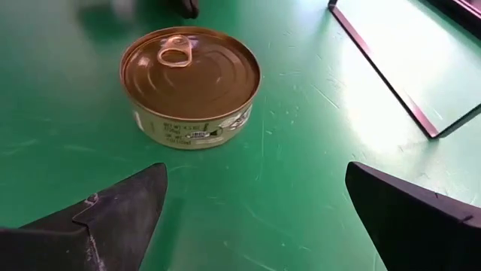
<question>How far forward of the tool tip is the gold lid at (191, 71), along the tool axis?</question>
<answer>6.6cm</answer>
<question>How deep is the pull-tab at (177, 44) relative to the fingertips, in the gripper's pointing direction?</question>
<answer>8.3cm</answer>
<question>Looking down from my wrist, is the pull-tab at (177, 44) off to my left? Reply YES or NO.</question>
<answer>YES</answer>
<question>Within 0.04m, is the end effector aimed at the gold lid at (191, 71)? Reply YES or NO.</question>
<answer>NO</answer>
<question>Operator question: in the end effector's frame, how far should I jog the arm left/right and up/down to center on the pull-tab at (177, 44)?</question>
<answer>left by 5.4cm; up by 5.6cm</answer>
